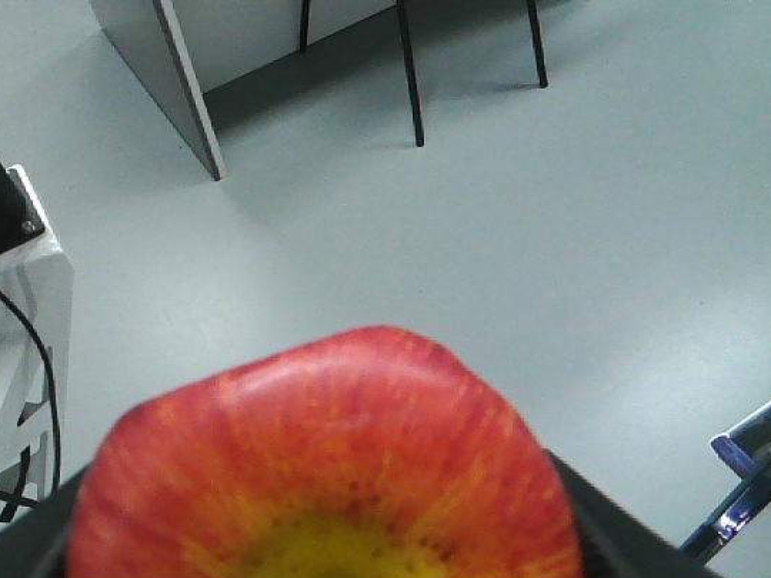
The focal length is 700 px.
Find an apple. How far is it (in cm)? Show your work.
Pixel: (329, 473)
Endpoints: (77, 505), (568, 505)
Apparent span = 568 - 77 = 491 px
Physical span ~ 6.3 cm
Depth = focal length * physical span / apparent span = 700 * 6.3 / 491 = 9.0 cm
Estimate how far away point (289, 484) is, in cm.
8.7
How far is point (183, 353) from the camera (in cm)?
140.5
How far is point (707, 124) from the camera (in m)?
1.583
